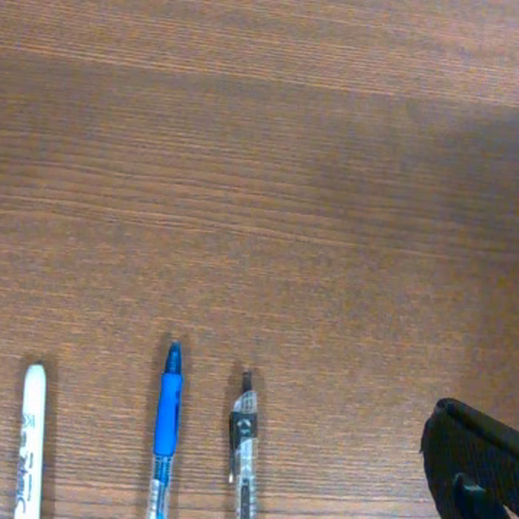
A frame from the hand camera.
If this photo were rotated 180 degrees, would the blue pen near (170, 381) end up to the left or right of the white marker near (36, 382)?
left
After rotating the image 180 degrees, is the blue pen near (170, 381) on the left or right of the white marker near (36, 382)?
left
